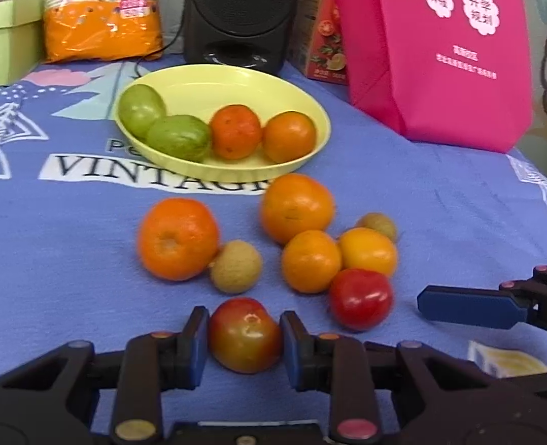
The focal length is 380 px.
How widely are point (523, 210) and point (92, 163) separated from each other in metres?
0.431

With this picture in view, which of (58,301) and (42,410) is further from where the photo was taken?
(58,301)

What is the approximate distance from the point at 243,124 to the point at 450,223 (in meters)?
0.189

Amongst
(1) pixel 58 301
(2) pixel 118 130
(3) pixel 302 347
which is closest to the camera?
(3) pixel 302 347

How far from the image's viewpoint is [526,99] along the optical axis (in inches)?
18.75

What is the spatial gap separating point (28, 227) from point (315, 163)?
0.225m

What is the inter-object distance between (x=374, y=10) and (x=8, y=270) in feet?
1.411

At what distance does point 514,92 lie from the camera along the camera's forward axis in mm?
465

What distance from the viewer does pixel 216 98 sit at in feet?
1.229

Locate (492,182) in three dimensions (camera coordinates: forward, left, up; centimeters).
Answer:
(39.2, -26.0, 4.8)

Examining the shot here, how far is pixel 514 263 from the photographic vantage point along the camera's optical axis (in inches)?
10.93

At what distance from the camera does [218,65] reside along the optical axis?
1.305 feet

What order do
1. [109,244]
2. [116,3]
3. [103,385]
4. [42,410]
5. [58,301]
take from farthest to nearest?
[116,3]
[109,244]
[58,301]
[103,385]
[42,410]

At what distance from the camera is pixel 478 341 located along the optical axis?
202 mm

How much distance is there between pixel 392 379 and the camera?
9.4 centimetres

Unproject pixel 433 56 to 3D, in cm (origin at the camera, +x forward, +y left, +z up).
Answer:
(39.5, -19.5, 19.8)

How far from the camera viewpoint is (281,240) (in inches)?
8.96

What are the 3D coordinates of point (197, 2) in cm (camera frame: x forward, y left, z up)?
(38.2, 8.4, 25.6)

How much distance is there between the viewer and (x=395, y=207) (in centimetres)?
29.3

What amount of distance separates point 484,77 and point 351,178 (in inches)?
12.26

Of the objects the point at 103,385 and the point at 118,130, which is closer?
the point at 103,385

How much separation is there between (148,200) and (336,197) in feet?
0.446
